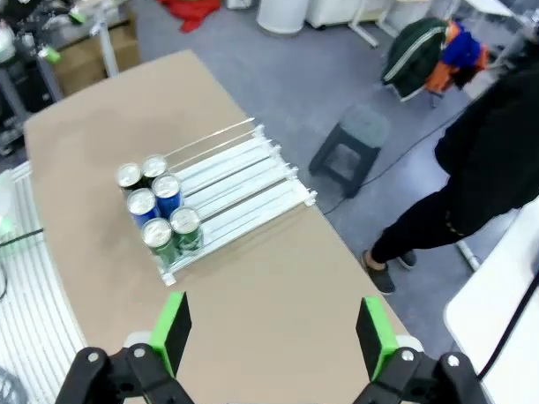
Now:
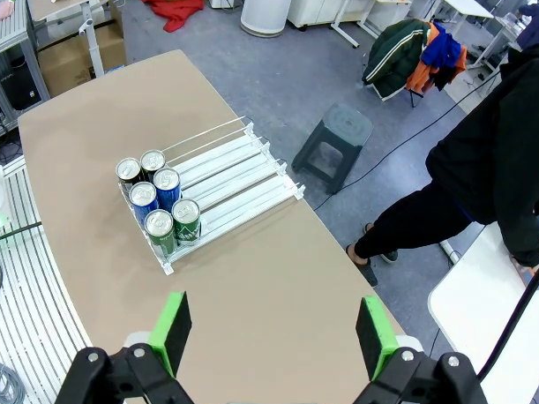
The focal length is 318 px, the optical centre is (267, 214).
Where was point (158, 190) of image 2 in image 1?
[157, 198]
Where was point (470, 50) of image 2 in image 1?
[490, 49]
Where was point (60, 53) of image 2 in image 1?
[74, 55]
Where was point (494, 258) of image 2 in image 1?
[514, 268]
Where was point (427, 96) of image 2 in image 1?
[447, 96]
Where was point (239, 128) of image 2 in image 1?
[247, 131]
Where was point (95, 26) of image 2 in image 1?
[110, 28]
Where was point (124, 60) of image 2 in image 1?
[138, 61]
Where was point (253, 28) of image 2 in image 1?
[269, 28]
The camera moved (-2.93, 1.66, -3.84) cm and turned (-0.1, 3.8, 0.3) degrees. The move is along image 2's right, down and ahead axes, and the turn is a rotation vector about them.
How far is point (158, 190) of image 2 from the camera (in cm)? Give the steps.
Match in image 1: (157, 198)
Lens distortion: small
With the camera's turn undone = (157, 198) rotated by (0.1, -3.8, -0.3) degrees = (133, 198)
Shift in x = 133 − 158 = -25 px
Pixels from centre = 133 − 267 = -134 px
Depth = (focal length × move right − pixels from centre × move ahead) ÷ shift = (318 × (-2.93) − (-134) × (-3.84)) ÷ (-25) = (-931.74 − 514.56) ÷ (-25) = -1446.3 ÷ (-25) = 57.9 cm
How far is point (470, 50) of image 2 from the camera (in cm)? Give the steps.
Match in image 1: (490, 49)
Lens distortion: too large to triangulate
Depth ≈ 349.6 cm
